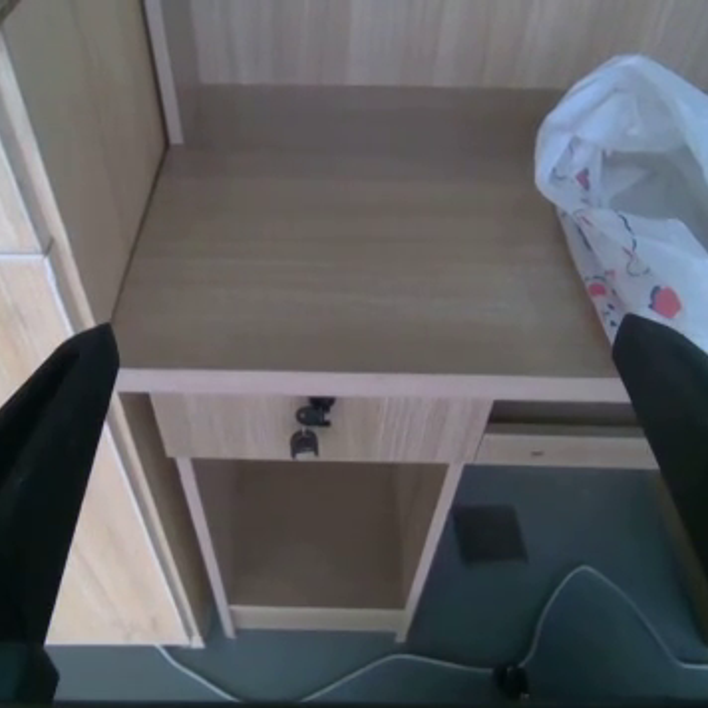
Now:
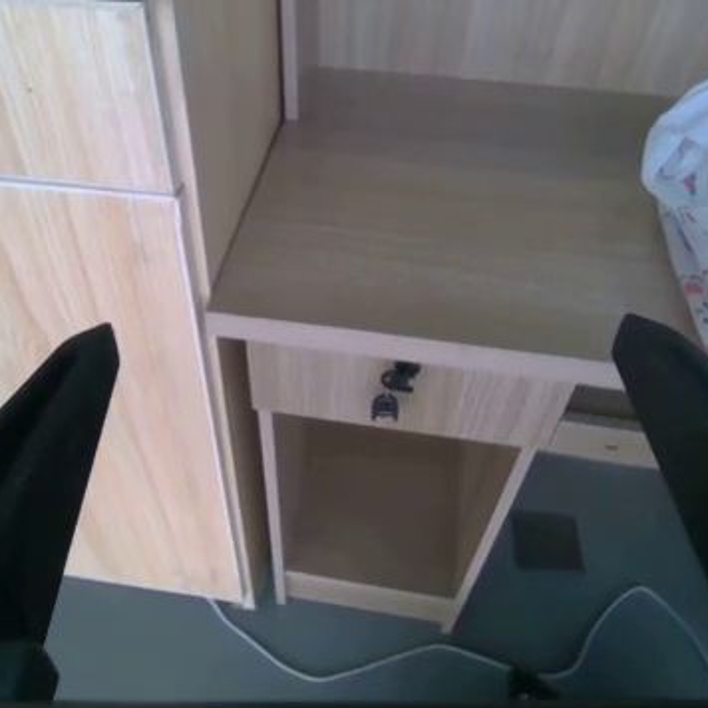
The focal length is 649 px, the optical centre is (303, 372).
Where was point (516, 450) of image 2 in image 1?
[444, 466]
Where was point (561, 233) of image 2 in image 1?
[464, 242]
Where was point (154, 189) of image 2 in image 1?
[18, 249]
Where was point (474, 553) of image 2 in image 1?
[417, 566]
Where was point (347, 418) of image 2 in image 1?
[267, 456]
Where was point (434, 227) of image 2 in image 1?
[335, 248]
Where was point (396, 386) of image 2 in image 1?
[313, 422]
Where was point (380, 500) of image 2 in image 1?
[320, 517]
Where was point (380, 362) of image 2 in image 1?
[293, 400]
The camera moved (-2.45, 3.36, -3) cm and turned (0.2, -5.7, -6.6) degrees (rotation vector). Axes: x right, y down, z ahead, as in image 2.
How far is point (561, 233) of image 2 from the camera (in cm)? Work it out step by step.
In image 1: (464, 242)
Lens distortion: small
Corrected for the turn = (464, 242) rotated by (-0.2, 5.7, 6.6) degrees = (549, 264)
Disparity in y = 264 − 233 = 31 px
Pixels from centre = 264 − 372 = -108 px
Depth = (focal length × move down − pixels from centre × move ahead) ÷ disparity = (649 × 3.36 − (-108) × (-3)) ÷ 31 = (2180.64 − 324) ÷ 31 = 1856.64 ÷ 31 = 59.9 cm
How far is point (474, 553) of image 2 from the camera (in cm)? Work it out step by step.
In image 1: (417, 566)
Lens distortion: small
Corrected for the turn = (417, 566) rotated by (-0.2, 5.7, 6.6) degrees = (461, 588)
Disparity in y = 588 − 553 = 35 px
Pixels from centre = 588 − 372 = 216 px
Depth = (focal length × move down − pixels from centre × move ahead) ÷ disparity = (649 × 3.36 − 216 × (-3)) ÷ 35 = (2180.64 − (-648)) ÷ 35 = 2828.64 ÷ 35 = 80.8 cm
